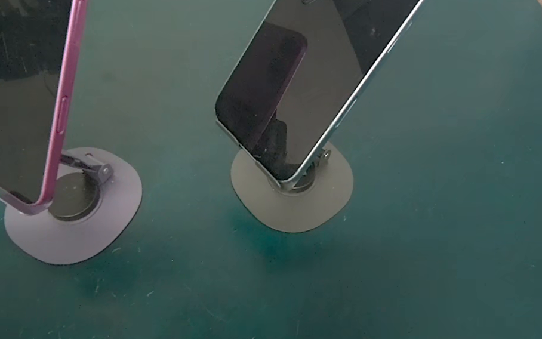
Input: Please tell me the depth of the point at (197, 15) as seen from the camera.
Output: 39.6 centimetres
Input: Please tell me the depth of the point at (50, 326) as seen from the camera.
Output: 22.1 centimetres
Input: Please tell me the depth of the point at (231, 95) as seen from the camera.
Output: 23.6 centimetres
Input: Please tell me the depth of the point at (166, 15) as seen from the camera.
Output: 39.6 centimetres
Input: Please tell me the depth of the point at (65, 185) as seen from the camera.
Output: 26.8 centimetres
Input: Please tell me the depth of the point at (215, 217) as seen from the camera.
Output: 26.7 centimetres
